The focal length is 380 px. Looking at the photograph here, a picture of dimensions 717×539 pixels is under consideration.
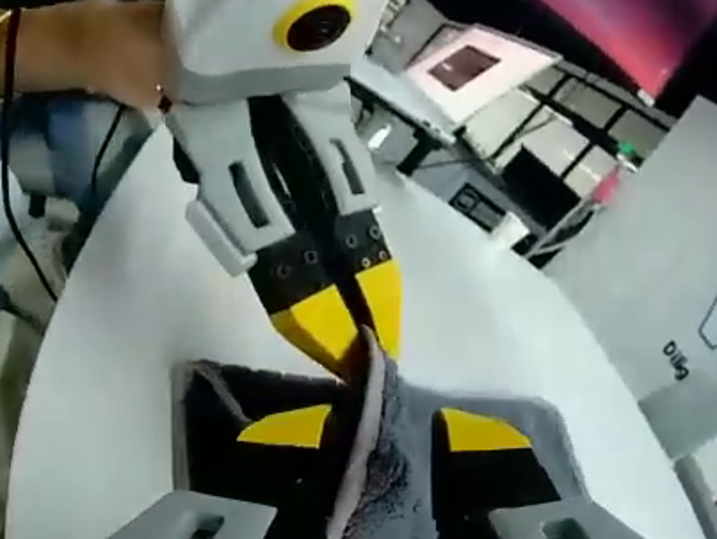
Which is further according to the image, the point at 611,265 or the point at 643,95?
the point at 611,265

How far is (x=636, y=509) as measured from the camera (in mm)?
354

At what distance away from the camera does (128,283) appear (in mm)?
181

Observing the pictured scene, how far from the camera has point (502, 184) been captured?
262.0cm

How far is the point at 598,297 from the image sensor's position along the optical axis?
225.7 centimetres

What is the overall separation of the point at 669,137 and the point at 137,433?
10.426ft

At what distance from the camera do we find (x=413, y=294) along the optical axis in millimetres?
398

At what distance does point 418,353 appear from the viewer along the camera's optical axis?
0.32 metres

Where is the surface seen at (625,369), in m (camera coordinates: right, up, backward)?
(1.816, -0.729, -2.056)

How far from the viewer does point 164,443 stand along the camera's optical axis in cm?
13.7

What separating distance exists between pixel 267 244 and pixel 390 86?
0.57 m

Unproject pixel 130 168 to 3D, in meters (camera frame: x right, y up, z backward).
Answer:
(-0.173, 0.073, -0.239)

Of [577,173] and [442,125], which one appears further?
[577,173]

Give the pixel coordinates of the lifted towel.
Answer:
(378, 527)

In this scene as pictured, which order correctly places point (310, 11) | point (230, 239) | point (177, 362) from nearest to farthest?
point (310, 11), point (230, 239), point (177, 362)

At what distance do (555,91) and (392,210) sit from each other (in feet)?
14.04

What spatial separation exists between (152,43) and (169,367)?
152mm

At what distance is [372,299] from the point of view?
147 millimetres
